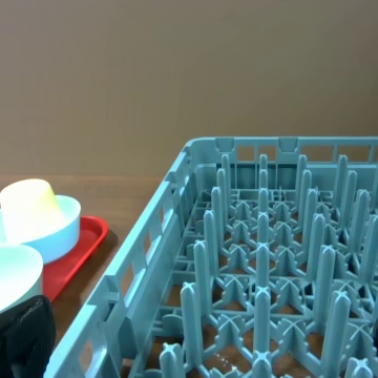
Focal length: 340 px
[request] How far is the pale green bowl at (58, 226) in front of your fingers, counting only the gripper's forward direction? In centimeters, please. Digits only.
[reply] 28.4
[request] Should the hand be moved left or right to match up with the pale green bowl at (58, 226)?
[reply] left
